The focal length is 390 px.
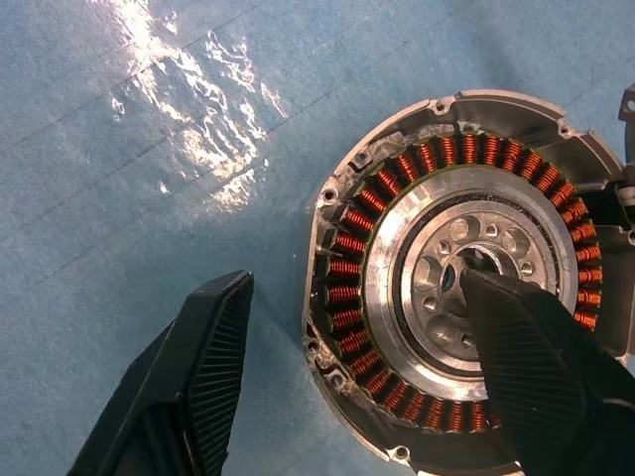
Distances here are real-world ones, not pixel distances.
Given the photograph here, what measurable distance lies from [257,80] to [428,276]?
0.075m

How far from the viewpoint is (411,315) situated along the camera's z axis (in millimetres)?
102

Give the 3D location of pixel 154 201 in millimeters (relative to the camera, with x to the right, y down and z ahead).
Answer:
(-44, -10, 109)

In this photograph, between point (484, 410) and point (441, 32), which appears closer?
point (484, 410)

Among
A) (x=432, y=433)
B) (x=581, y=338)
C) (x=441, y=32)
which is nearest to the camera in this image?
(x=581, y=338)

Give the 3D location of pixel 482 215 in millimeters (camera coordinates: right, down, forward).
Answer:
(45, -6, 104)

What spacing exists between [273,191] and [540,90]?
103mm

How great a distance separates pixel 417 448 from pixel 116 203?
102mm

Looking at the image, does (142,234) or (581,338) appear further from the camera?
(142,234)

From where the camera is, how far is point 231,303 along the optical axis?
8.1cm

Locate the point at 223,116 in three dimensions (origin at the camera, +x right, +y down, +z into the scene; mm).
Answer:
(-26, -36, 113)

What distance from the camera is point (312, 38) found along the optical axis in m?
0.119

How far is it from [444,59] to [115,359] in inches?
5.36

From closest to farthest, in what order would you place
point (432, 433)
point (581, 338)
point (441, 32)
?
point (581, 338)
point (432, 433)
point (441, 32)

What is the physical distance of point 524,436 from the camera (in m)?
0.072

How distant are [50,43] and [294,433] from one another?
5.10 inches

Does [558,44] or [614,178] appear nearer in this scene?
[614,178]

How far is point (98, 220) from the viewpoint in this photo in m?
0.106

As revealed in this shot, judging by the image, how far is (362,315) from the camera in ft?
0.338

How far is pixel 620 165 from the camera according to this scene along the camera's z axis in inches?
4.01

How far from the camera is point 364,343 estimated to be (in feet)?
0.340

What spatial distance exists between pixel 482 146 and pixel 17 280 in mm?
129

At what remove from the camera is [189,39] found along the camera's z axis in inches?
4.41
